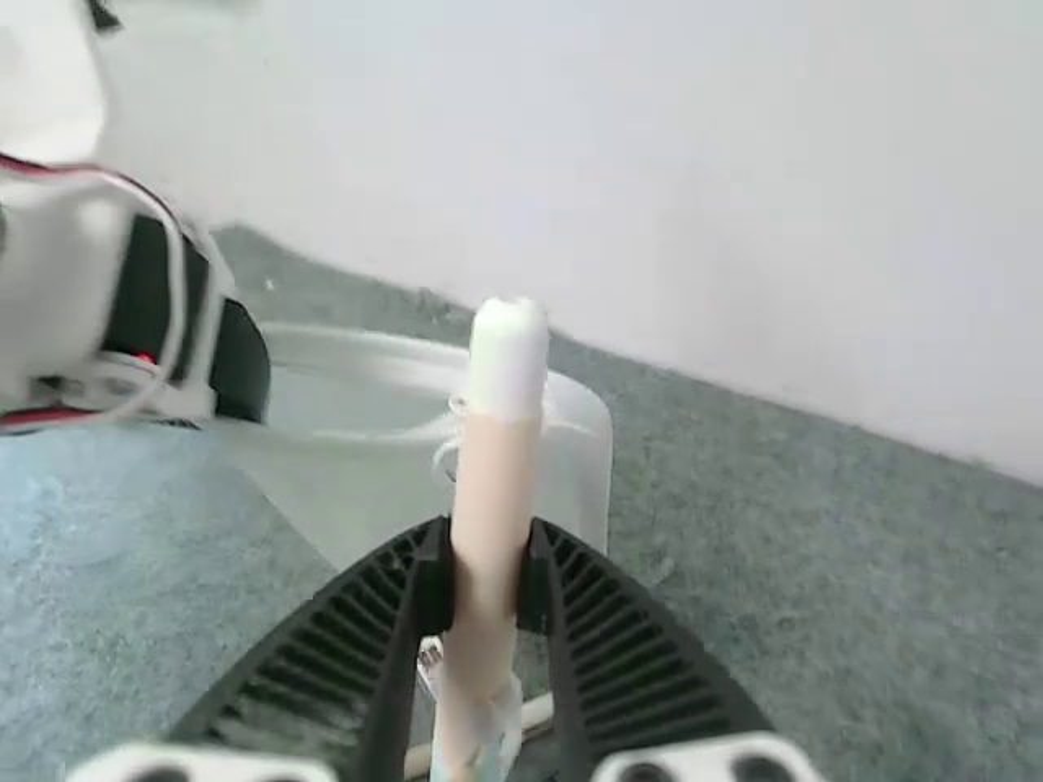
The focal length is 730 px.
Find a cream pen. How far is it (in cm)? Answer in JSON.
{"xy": [479, 693], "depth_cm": 13.6}
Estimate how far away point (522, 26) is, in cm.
44.5
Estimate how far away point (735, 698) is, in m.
0.087
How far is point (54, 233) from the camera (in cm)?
15.5
